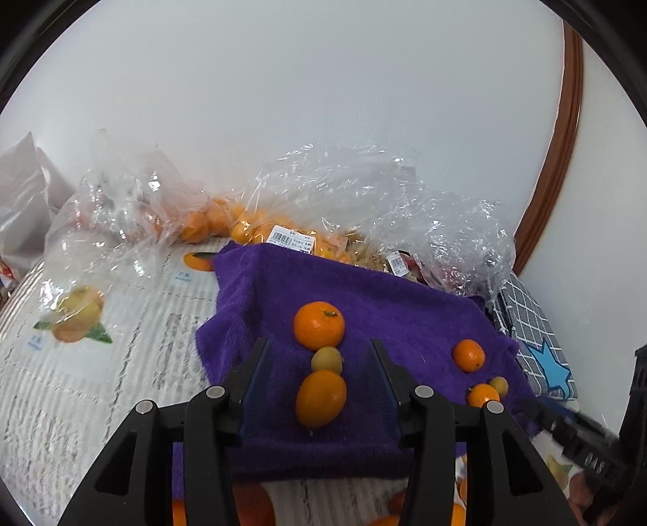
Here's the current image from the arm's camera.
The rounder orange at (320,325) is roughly 0.041 m across.
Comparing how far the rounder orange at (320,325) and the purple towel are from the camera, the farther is the purple towel.
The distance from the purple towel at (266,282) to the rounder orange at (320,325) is 0.077 m.
